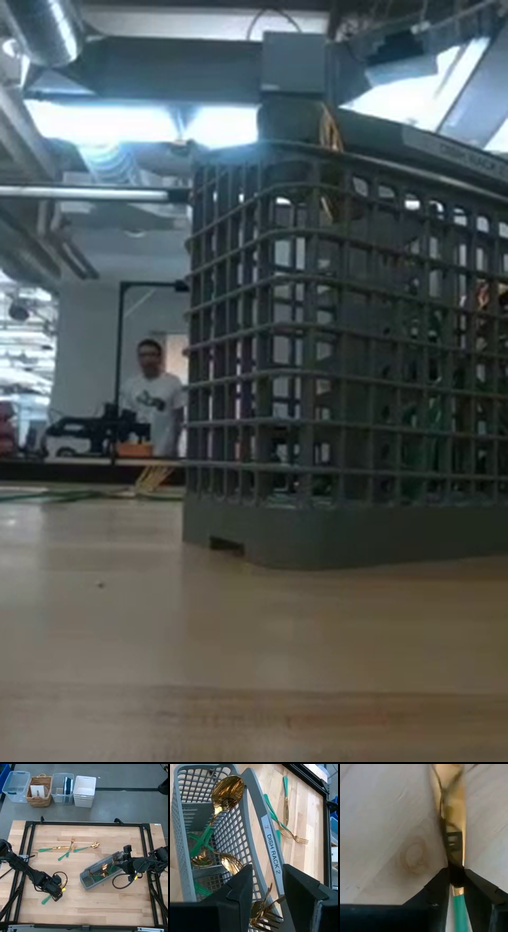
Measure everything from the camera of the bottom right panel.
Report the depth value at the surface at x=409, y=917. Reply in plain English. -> The range from the camera to the surface at x=409, y=917 is 0.035 m.
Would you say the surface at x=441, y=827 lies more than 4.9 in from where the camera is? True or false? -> false
